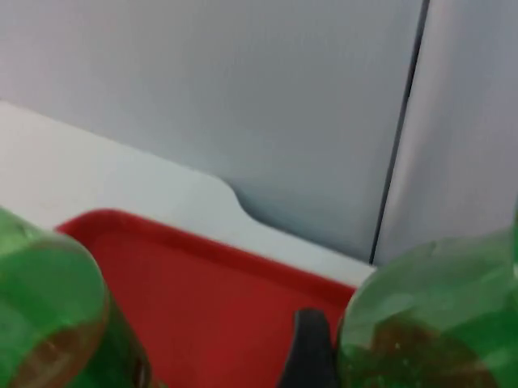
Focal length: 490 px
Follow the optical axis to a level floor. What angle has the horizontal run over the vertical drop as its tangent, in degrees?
41 degrees.
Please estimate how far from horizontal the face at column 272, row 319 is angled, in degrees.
0 degrees.
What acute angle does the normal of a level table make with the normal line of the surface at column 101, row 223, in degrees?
36 degrees.
